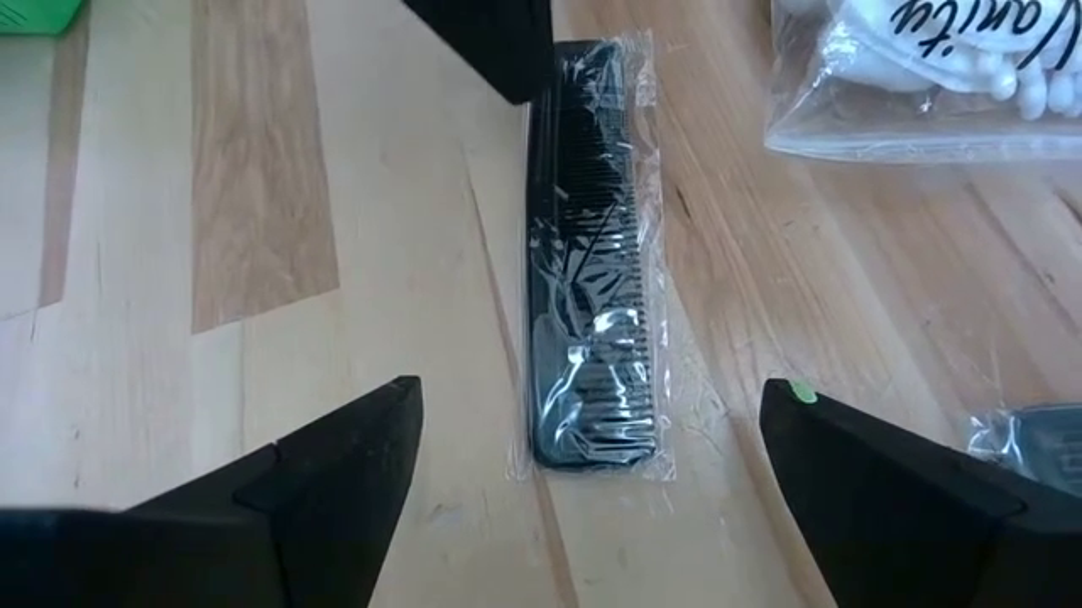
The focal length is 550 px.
(1) What depth would a depth sensor at the camera report for the black comb near (592, 379)? Report lengths in centimeters.
Solution: 13.2 centimetres
(2) The black comb near (592, 379) width? Report lengths in centimeters.
Solution: 2.9 centimetres
